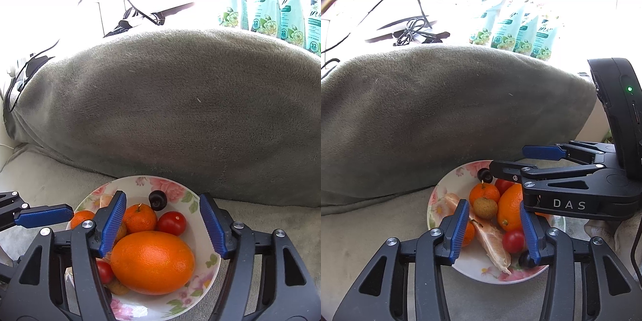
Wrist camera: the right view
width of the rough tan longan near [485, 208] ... 2.8 centimetres
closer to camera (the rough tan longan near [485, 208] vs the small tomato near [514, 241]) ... the small tomato
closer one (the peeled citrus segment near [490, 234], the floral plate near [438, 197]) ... the peeled citrus segment
